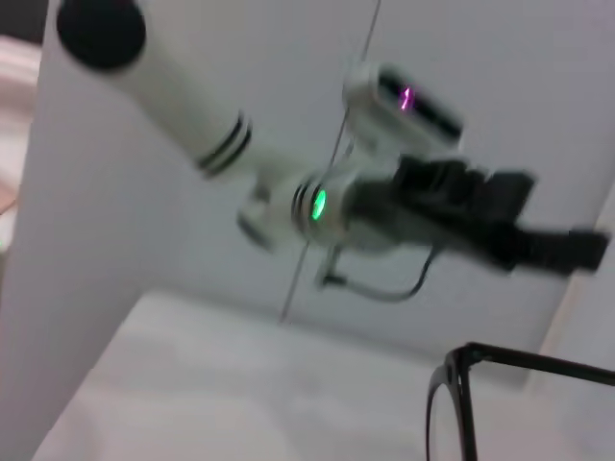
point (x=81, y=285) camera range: 69.4 cm
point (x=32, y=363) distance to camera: 71.9 cm
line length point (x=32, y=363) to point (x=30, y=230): 17.3 cm
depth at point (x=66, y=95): 62.2 cm
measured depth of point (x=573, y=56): 65.8 cm
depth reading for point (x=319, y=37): 63.2 cm
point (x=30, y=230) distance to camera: 66.7 cm
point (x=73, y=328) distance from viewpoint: 71.1 cm
